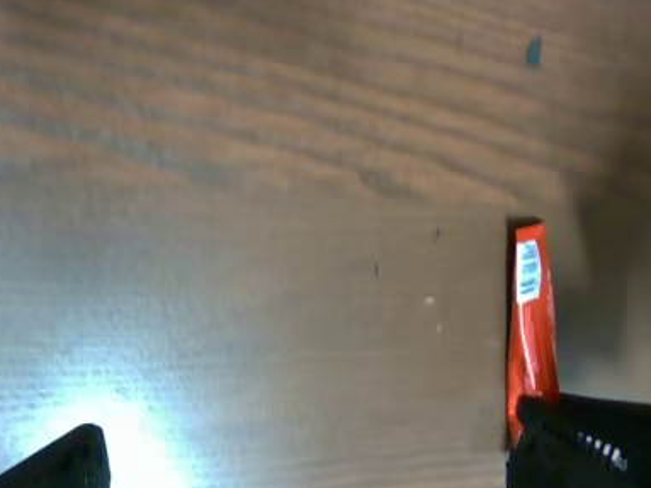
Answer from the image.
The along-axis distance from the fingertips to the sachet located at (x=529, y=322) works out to 19.6 centimeters.
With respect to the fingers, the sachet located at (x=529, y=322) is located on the right.
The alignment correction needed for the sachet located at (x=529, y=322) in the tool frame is 12.8 centimeters right and 9.7 centimeters down.
